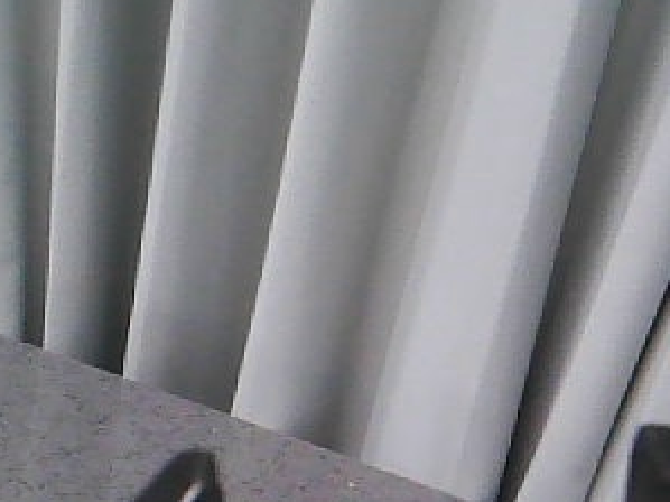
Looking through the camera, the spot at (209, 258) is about 755 mm away.
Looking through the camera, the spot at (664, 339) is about 629 mm away.
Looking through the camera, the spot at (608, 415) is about 655 mm away.
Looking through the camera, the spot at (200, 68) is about 692 mm away.
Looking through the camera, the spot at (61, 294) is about 778 mm away.
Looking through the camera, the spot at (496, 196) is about 635 mm away.
